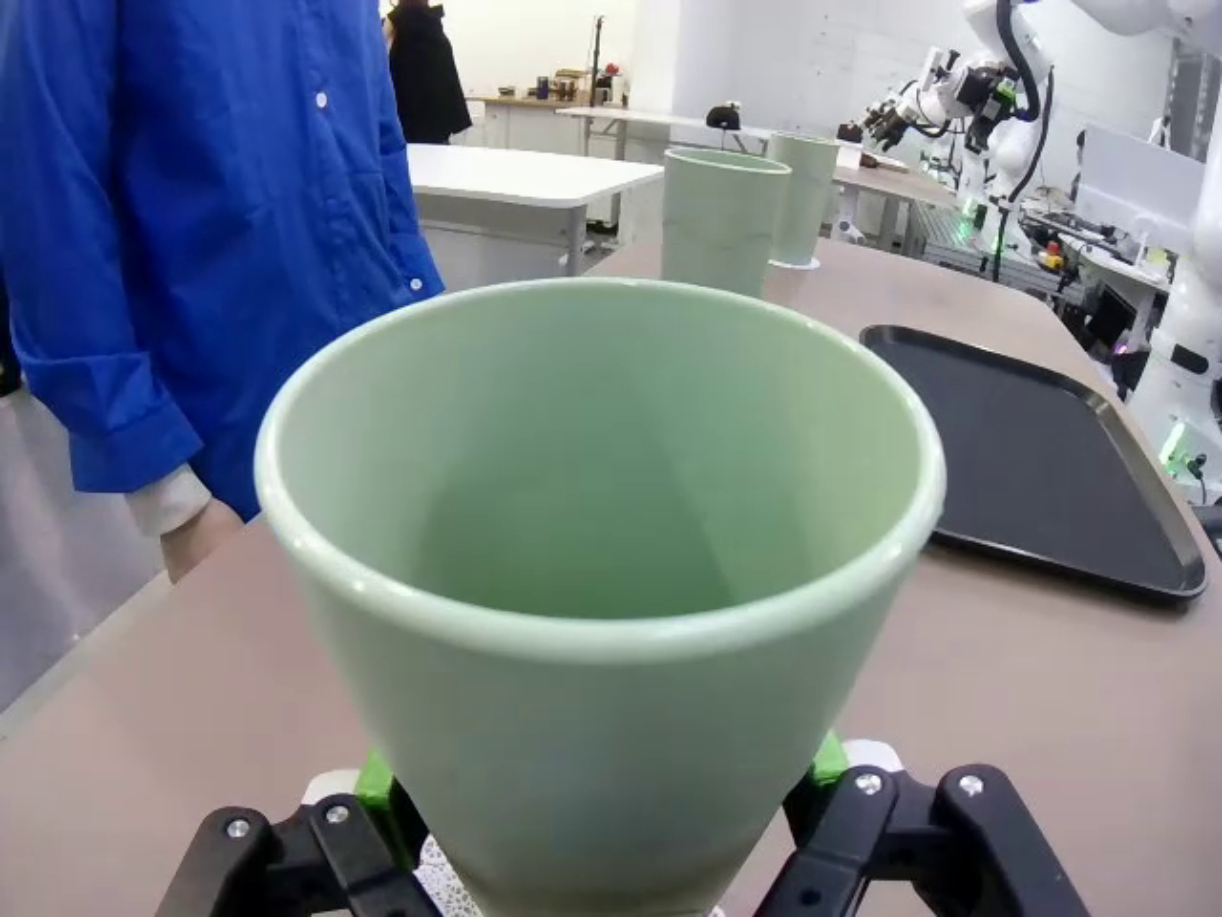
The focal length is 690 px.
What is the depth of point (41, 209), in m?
0.34
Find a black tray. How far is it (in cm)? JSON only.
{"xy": [1054, 488], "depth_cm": 41.9}
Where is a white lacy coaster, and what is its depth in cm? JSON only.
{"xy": [443, 889], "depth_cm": 18.1}
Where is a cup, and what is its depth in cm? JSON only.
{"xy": [722, 195], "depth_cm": 41.2}
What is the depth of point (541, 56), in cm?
431.6
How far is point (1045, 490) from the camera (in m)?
0.41
